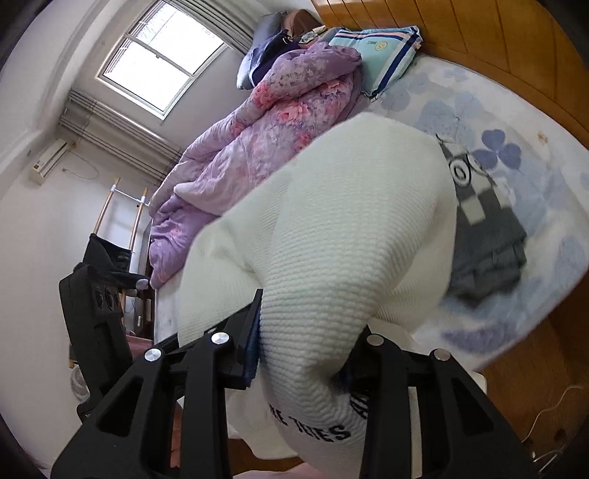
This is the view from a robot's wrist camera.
**What depth does the camera see the point at 114,198 at? Measure in feet. A rough figure will do.**
around 8 ft

**Tell me by how much the point at 190,110 is farther from the camera than the point at 226,195. Measure in feet. A rough figure will do.**
around 5 ft

**Work out whether the point at 186,92 or the point at 269,173 is the more distant one.**
the point at 186,92

**Looking at this photo, is the point at 117,196 or the point at 486,162 farther from where the picture was taken?**
the point at 117,196

